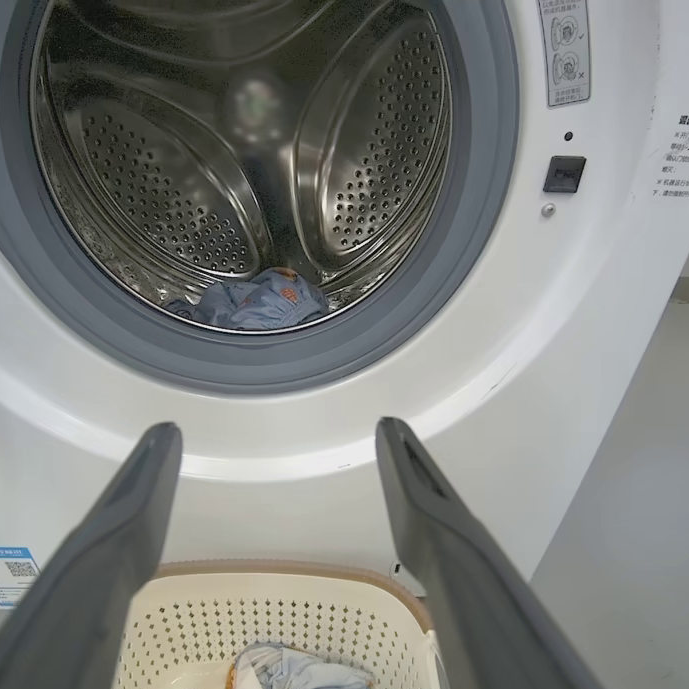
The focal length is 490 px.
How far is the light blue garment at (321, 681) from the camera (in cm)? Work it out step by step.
Actual span ≈ 13.3 cm
Edge pixels: (233, 681), (370, 681)
Span in the image = 370 − 233 = 137 px
Depth = focal length × actual span ÷ span in the image = 490 × 13.3 ÷ 137 = 47.6 cm
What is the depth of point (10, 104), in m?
0.292
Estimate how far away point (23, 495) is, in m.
0.424
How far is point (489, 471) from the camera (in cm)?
43.6
